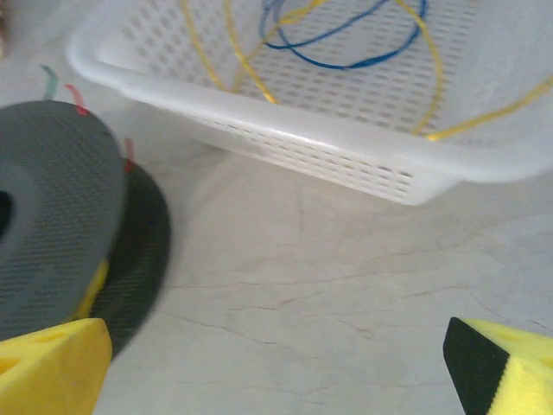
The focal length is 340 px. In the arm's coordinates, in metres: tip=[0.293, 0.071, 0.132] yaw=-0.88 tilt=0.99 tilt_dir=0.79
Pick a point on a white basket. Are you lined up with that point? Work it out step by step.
White basket: at (340, 124)
Spot straight below the gripper: (309, 370)
Error right in the picture ≈ 0.026 m
Error up in the picture ≈ 0.083 m
Picture right, in the arm's axes = (cos(yaw), sin(yaw)) = (cos(-0.88), sin(-0.88)) = (0.637, -0.771)
Picture up, in the arm's axes = (-sin(yaw), cos(yaw)) = (0.771, 0.637)
Move = error right * picture right + error up * picture up = 0.026 * (0.637, -0.771) + 0.083 * (0.771, 0.637) = (0.081, 0.033) m
Goal = tip + move = (0.293, 0.071) + (0.081, 0.033) = (0.374, 0.104) m
Distance to move = sqrt(0.081^2 + 0.033^2) = 0.087 m
Lined up (within 0.02 m)? 0.087 >= 0.02, so no
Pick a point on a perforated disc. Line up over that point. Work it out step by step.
Perforated disc: at (62, 175)
Spot straight below the gripper: (309, 370)
Error right in the picture ≈ -0.139 m
Error up in the picture ≈ 0.105 m
Picture right, in the arm's axes = (cos(yaw), sin(yaw)) = (cos(-0.88), sin(-0.88)) = (0.637, -0.771)
Picture up, in the arm's axes = (-sin(yaw), cos(yaw)) = (0.771, 0.637)
Move = error right * picture right + error up * picture up = -0.139 * (0.637, -0.771) + 0.105 * (0.771, 0.637) = (-0.008, 0.174) m
Goal = tip + move = (0.293, 0.071) + (-0.008, 0.174) = (0.285, 0.245) m
Distance to move = sqrt((-0.008)^2 + 0.174^2) = 0.174 m
Lined up before the move (within 0.02 m)? 0.174 >= 0.02, so no
